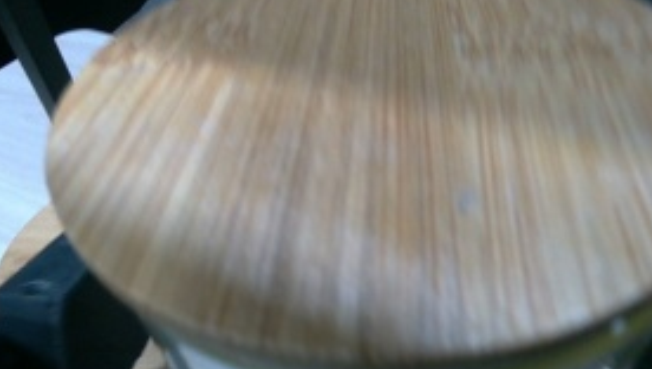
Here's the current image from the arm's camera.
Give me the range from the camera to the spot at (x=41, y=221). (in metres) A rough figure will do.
Roughly 0.13 metres from the viewpoint.

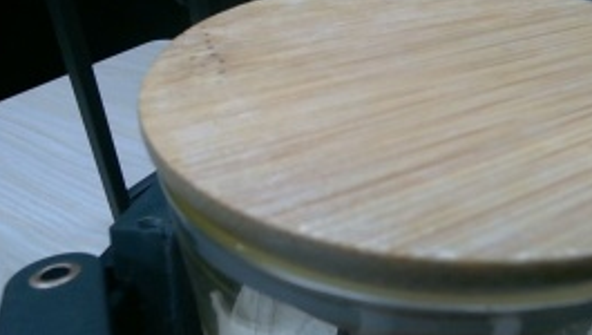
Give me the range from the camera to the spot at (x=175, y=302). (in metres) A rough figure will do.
Roughly 0.08 metres from the viewpoint.

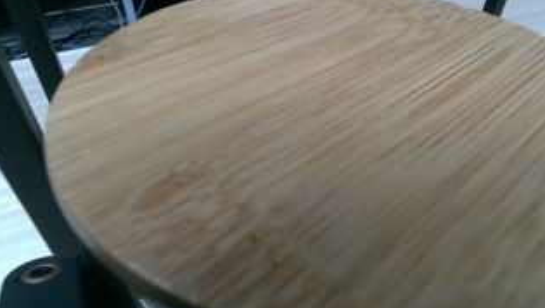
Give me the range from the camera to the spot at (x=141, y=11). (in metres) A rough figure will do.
Roughly 1.92 metres from the viewpoint.

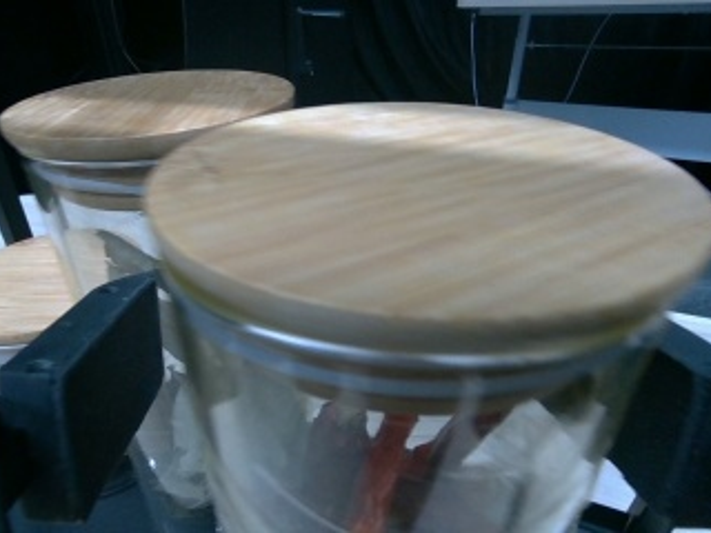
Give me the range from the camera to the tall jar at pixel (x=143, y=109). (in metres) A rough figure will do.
Roughly 0.10 metres from the viewpoint.

